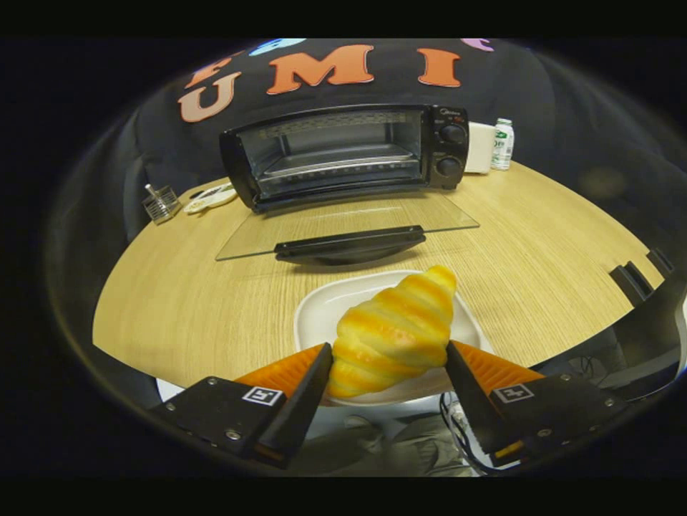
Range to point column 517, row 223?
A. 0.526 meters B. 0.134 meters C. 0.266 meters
C.

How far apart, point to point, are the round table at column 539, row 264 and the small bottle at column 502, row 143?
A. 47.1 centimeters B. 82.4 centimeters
A.

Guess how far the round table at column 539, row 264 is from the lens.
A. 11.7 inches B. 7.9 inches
B.

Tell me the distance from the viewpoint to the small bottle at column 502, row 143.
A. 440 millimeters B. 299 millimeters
A.

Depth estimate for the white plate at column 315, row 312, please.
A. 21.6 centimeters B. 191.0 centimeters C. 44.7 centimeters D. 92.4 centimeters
A.

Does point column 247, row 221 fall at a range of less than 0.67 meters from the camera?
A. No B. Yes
B.

